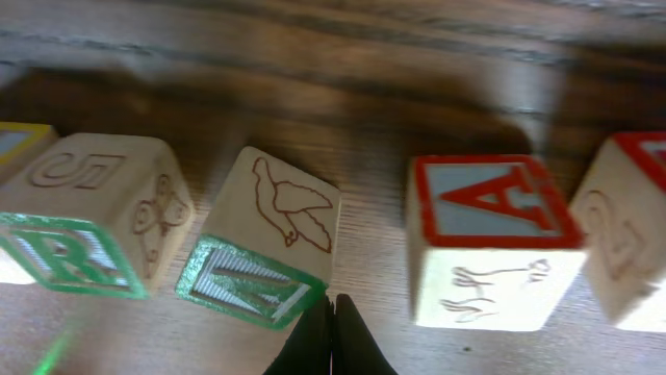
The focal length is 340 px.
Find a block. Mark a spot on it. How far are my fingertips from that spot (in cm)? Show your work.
Where the fingertips would meet: pixel (329, 310), depth ≈ 9.5 cm
Block: pixel (255, 276), depth ≈ 7.7 cm
Ahead = object depth − fingertip depth = 7.7 − 9.5 = -1.8 cm
Right of the fingertips ≈ -1.7 cm
Down from the fingertips ≈ -1.4 cm
Straight-line distance = √(ahead² + right² + down²) = √((-1.8)² + (-1.7)² + (-1.4)²) = 2.8 cm
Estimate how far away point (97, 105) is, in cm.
8.4
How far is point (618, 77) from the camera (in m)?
0.068
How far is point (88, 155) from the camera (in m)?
0.082
